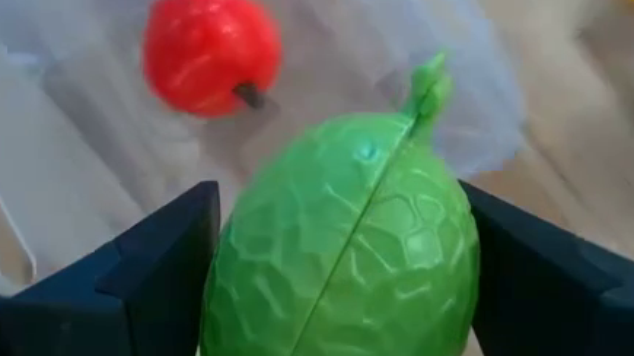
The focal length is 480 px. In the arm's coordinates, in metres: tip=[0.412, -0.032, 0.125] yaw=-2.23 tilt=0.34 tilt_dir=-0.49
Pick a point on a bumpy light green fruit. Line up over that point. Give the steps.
Bumpy light green fruit: at (341, 250)
Going straight down, the gripper lands at: (332, 202)
Offset right in the image ≈ 0.000 m
Offset up in the image ≈ 0.000 m
Image right, in the arm's axes = (cos(yaw), sin(yaw)) = (cos(-2.23), sin(-2.23)) = (-0.612, -0.790)
Image up, in the arm's axes = (-sin(yaw), cos(yaw)) = (0.790, -0.612)
Move = offset right * image right + offset up * image up = 0.000 * (-0.612, -0.790) + 0.000 * (0.790, -0.612) = (0.000, 0.000) m
Target = tip + move = (0.412, -0.032) + (0.000, 0.000) = (0.412, -0.032) m
Length of the move = sqrt(0.000^2 + 0.000^2) = 0.000 m
Already lined up (within 0.02 m)? 0.000 < 0.02, so yes
